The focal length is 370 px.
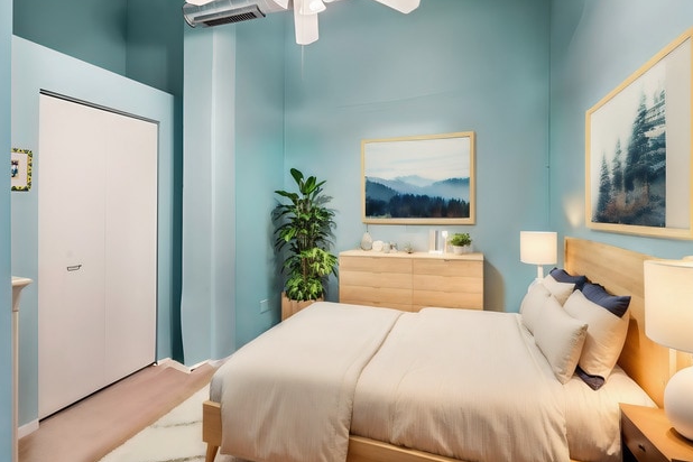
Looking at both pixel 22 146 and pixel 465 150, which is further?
pixel 465 150

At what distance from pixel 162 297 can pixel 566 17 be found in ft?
14.0

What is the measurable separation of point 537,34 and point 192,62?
3.34 metres

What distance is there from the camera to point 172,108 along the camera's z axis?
137 inches

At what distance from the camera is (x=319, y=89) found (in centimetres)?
437

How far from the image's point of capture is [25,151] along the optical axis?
2271 millimetres

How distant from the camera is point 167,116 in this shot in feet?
11.2

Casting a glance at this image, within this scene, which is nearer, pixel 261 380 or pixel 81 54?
pixel 261 380

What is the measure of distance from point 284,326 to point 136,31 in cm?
359

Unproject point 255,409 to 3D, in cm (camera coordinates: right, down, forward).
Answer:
(-44, 86, 176)

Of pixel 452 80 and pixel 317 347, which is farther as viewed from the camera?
pixel 452 80

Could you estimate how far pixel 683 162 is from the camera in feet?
4.71

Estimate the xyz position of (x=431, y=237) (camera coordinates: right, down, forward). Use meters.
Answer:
(0.91, 0.07, 3.93)

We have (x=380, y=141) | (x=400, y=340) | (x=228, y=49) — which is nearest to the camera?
(x=400, y=340)

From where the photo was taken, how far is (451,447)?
154 cm

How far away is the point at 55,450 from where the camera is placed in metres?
2.16

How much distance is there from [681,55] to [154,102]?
3.57 meters

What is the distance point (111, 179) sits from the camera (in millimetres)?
2911

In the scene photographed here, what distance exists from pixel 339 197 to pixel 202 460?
116 inches

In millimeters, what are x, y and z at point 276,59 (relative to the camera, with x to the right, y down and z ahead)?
(-818, -1997, 4259)

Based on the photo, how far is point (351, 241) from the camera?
4.32 meters

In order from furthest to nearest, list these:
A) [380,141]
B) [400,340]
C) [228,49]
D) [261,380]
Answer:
[380,141] → [228,49] → [400,340] → [261,380]

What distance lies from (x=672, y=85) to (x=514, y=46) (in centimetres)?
258
